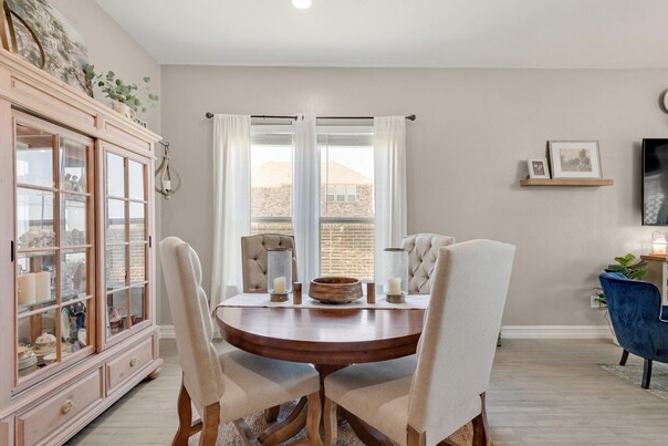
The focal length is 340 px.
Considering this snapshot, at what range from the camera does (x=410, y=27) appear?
2.80m

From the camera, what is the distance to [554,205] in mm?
3505

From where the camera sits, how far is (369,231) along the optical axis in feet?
11.4

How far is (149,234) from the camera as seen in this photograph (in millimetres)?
2496

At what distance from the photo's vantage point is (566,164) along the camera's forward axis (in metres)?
3.45

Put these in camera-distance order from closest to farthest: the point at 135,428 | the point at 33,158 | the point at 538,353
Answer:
the point at 33,158, the point at 135,428, the point at 538,353

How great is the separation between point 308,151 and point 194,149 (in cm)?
116

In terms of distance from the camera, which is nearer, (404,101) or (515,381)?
(515,381)

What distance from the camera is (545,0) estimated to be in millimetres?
2474

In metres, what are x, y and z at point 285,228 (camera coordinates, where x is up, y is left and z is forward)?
(-0.06, 0.49, 3.45)

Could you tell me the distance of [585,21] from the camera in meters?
2.75

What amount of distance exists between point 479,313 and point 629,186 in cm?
354

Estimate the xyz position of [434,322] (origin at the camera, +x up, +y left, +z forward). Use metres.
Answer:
(-0.31, -0.31, 1.05)

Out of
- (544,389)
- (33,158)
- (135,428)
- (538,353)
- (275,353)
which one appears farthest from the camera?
(538,353)

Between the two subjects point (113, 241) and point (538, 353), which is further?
point (538, 353)

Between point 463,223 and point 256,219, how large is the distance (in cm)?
214

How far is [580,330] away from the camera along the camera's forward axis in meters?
3.49

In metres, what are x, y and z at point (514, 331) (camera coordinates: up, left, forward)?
(-1.11, -1.86, 3.47)

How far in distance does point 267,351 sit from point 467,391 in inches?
29.7

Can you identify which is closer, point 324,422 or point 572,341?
point 324,422

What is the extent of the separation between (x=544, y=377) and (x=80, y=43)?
407 cm

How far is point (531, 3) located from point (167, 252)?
9.70 feet

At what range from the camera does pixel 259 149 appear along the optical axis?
11.3 feet
